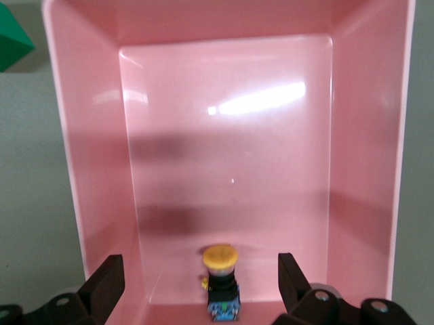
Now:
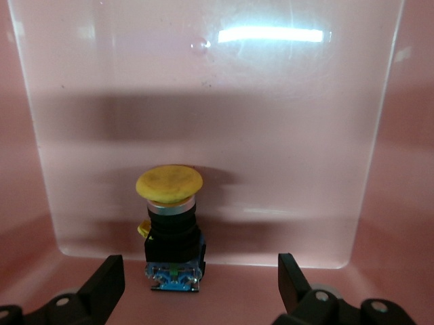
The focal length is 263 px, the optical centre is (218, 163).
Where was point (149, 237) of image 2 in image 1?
[210, 289]
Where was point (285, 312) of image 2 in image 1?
on the gripper
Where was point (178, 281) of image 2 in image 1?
[226, 314]
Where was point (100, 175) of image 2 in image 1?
[176, 253]
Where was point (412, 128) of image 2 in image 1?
[343, 221]
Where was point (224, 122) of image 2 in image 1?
[247, 220]
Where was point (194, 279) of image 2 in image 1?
[236, 312]
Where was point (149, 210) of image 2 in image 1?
[210, 274]
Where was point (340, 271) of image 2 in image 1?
hidden
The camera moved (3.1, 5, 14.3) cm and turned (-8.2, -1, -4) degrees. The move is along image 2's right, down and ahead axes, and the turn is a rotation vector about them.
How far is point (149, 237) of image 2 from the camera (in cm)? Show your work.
Same point in image 1: (210, 289)
Lens distortion: small
Without the rotation = (210, 289) rotated by (8.2, 1, 4) degrees = (208, 245)
Shift in x = 208 − 149 = 59 px
Pixels from centre = 208 − 218 = -10 px
Depth = (focal length × move right − pixels from centre × move ahead) / shift = (263 × 3.1 − (-10) × 14.3) / 59 = (815.3 − (-143)) / 59 = 958.3 / 59 = 16.2 cm
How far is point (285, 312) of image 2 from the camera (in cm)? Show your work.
Same point in image 1: it moves with the camera, so can't triangulate
Depth by eye ≈ 16.9 cm
